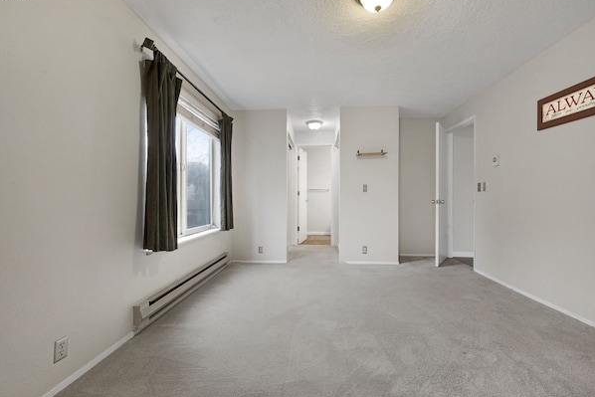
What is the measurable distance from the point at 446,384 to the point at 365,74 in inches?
111

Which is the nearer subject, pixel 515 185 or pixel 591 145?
pixel 591 145

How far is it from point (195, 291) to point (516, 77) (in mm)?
4155

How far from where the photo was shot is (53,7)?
1377 mm

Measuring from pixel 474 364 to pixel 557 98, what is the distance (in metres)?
2.38

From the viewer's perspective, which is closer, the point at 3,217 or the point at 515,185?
the point at 3,217

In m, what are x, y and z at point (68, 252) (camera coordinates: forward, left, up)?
(1.46, 1.25, -0.29)

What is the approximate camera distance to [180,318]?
2235mm

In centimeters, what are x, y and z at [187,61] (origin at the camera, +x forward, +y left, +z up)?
(269, 111, 139)

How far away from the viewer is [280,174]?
163 inches

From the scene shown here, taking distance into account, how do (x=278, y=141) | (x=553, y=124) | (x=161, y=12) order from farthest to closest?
(x=278, y=141), (x=553, y=124), (x=161, y=12)

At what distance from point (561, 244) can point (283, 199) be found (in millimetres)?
3176

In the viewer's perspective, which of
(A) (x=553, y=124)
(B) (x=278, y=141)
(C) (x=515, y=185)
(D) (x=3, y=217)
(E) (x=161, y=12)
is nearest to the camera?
(D) (x=3, y=217)

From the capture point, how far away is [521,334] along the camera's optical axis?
76.1 inches

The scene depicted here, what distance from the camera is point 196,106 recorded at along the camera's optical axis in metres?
2.99

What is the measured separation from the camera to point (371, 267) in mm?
3854

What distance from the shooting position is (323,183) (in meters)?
7.49

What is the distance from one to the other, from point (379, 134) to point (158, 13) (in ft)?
10.2

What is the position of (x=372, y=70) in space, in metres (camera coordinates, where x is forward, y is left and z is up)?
(2.83, -0.81, 1.38)

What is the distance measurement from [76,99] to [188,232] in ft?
5.90

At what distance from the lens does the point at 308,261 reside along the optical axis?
14.0 ft

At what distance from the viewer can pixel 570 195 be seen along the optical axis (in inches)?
86.7

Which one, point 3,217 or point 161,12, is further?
point 161,12
